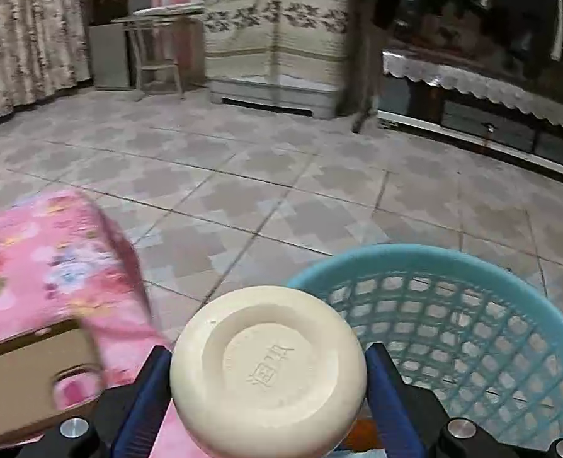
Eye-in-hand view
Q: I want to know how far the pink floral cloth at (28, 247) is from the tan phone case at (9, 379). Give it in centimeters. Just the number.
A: 14.5
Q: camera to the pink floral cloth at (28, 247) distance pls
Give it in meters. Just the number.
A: 0.299
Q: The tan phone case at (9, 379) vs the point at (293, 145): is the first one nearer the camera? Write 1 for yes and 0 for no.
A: 1
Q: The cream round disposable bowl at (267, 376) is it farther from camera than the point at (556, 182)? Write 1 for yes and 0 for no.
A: 0
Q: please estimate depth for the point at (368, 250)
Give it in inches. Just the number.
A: 10.8
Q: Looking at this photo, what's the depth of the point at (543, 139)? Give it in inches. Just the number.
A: 63.4
